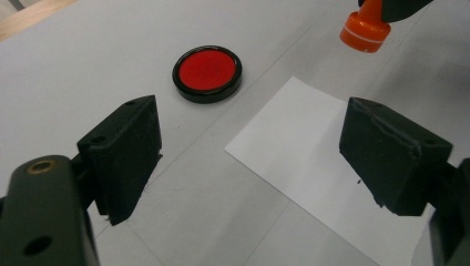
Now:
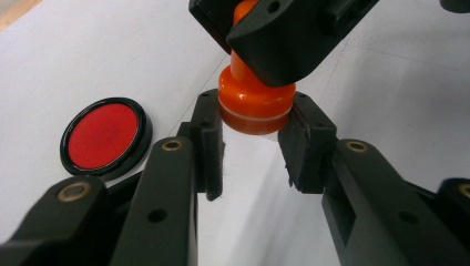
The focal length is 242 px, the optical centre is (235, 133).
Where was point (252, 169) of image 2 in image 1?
[320, 114]
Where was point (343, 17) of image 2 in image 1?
moved
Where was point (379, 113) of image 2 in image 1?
[420, 95]
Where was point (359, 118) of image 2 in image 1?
[405, 95]
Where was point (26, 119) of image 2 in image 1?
[136, 51]
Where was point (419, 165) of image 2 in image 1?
[446, 133]
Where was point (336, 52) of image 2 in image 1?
[392, 48]
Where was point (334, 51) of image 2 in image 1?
[390, 47]
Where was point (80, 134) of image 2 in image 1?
[188, 66]
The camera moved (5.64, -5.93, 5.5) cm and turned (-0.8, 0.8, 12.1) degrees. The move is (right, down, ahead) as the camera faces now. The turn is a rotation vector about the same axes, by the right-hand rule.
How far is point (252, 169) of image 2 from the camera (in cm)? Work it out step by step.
Match in image 1: (320, 114)
Lens distortion: small
Without the rotation = (320, 114) rotated by (0.8, -0.8, -12.1) degrees = (310, 94)
Disparity in y = 94 - 169 = -75 px
Pixels from centre = 94 - 133 = -39 px
Depth = (focal length * move down - pixels from centre * move ahead) / disparity = (242 * (-5.93) - (-39) * 5.5) / (-75) = (-1435.06 - (-214.5)) / (-75) = -1220.56 / (-75) = 16.3 cm
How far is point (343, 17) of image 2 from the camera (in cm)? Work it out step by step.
Match in image 1: it moved, so can't triangulate
Depth by eye ~ 5.2 cm
